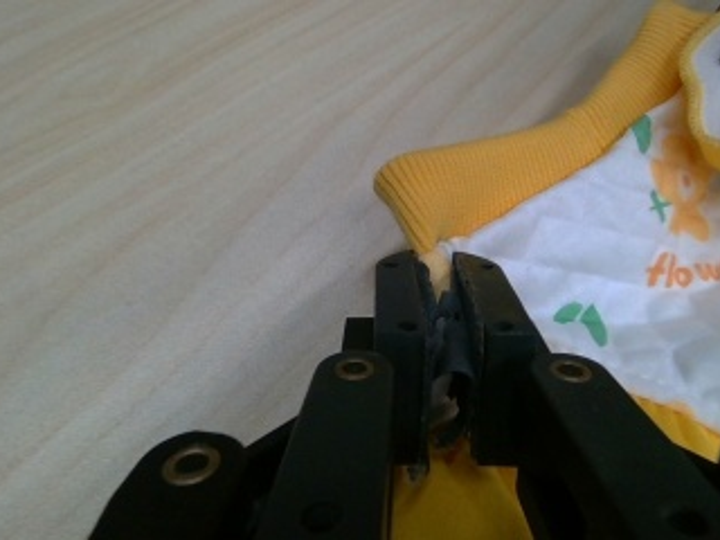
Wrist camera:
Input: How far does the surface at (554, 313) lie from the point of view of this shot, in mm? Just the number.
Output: 102
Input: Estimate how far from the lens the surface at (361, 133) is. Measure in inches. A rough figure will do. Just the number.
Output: 6
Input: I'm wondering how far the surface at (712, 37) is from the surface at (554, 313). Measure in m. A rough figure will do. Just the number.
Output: 0.07
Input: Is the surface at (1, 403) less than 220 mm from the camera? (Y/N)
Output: Y
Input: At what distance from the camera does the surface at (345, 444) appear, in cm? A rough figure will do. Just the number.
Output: 6
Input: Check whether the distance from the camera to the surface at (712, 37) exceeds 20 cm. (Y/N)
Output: N
